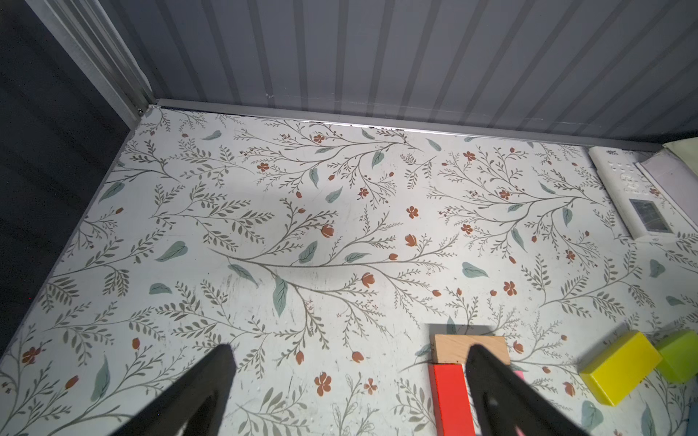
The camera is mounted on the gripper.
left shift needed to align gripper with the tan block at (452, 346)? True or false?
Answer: false
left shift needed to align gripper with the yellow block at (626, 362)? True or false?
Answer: false
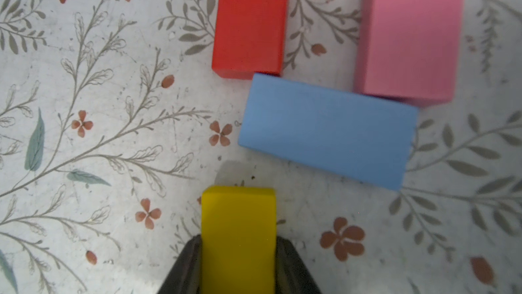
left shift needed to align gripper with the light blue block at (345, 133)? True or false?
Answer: false
